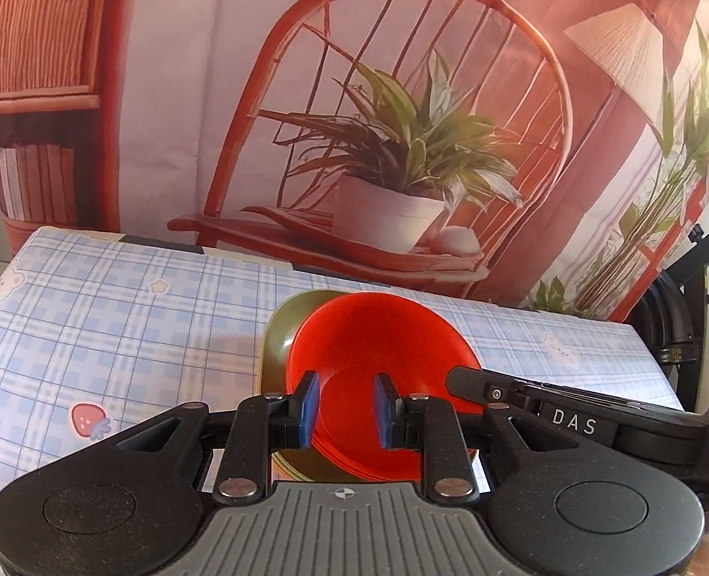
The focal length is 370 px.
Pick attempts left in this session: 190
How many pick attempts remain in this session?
190 pick attempts
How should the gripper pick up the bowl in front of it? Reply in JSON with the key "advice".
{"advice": "Put one jaw inside the bowl and one outside, close gently on the rim, and lift slowly to keep it steady."}
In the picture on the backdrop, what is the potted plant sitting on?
On a chair
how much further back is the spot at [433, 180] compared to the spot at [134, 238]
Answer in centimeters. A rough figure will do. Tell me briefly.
About 9 cm further away.
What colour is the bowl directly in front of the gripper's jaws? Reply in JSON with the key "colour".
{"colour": "red"}
